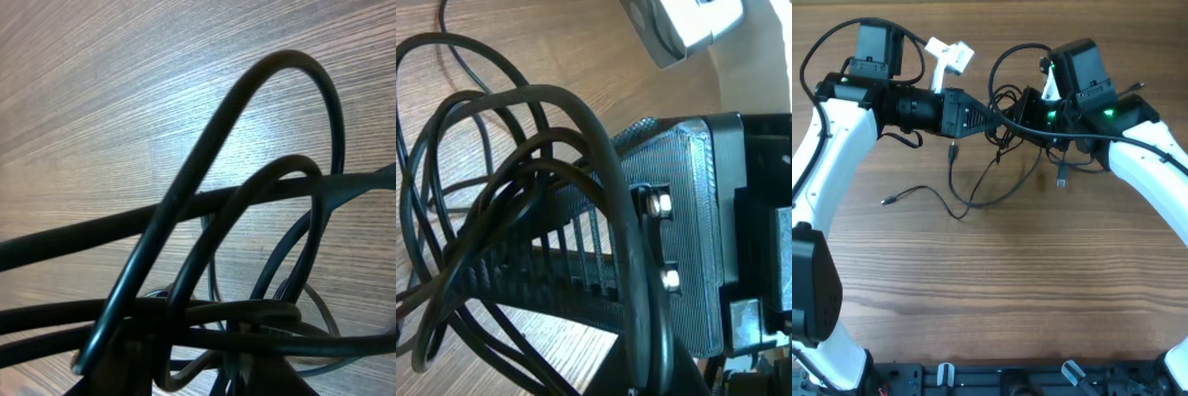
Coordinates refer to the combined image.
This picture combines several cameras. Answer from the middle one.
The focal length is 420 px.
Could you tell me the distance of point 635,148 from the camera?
11.0 centimetres

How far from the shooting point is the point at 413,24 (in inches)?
13.17

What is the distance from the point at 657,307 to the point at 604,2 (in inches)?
21.66

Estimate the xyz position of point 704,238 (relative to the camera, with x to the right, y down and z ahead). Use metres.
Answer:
(0.029, 0.011, 0.108)

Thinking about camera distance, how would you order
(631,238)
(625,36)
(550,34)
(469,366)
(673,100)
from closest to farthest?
(631,238) → (469,366) → (550,34) → (625,36) → (673,100)

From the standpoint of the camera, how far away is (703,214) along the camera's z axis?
107 millimetres

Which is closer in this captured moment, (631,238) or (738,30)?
(631,238)

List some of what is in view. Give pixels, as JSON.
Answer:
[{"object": "cables", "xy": [459, 192]}]

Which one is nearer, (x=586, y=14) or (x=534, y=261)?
(x=534, y=261)

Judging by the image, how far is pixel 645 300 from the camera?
75 millimetres

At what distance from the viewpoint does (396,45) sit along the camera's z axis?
0.319 meters

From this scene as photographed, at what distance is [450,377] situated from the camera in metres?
0.288

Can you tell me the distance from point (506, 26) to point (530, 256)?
1.101 feet

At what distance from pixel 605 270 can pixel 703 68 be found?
0.734m

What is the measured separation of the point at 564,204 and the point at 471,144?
243mm

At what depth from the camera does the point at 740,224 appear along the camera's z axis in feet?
0.356

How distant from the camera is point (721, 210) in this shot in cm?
10.7

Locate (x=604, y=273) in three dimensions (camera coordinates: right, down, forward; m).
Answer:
(0.003, 0.022, 0.122)
